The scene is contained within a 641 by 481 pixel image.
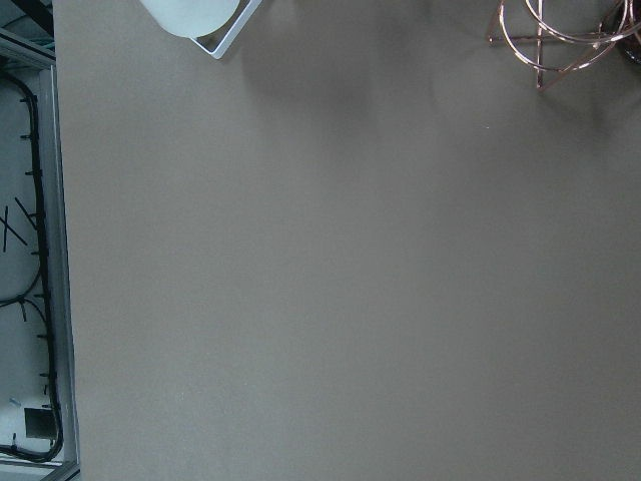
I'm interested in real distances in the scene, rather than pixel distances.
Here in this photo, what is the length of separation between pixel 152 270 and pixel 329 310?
0.172 m

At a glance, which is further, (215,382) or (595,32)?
(215,382)

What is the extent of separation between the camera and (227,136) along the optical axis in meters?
0.415

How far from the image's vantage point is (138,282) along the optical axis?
443 millimetres

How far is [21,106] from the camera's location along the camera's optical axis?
3.993 ft

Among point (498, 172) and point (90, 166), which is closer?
point (498, 172)

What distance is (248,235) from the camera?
418 millimetres

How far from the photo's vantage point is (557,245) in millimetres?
369

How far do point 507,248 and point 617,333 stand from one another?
107mm

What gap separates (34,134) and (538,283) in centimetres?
128.9

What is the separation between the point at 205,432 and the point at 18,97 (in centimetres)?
117.8

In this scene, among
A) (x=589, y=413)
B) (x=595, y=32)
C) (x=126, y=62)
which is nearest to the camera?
(x=595, y=32)

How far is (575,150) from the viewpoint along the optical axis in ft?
1.184

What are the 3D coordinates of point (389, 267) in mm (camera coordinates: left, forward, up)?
(-58, 396, -20)

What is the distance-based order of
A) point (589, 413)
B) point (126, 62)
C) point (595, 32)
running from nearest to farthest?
1. point (595, 32)
2. point (589, 413)
3. point (126, 62)

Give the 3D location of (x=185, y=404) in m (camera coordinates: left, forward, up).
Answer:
(0.128, 0.442, -0.153)

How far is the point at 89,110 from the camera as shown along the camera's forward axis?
17.34 inches

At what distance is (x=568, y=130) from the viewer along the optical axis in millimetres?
361

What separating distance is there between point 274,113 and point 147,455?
34.7cm

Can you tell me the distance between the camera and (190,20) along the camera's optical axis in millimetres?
321

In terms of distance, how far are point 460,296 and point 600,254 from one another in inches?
4.38

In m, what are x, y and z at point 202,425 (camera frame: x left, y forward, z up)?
(0.111, 0.440, -0.172)

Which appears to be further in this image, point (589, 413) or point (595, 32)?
point (589, 413)
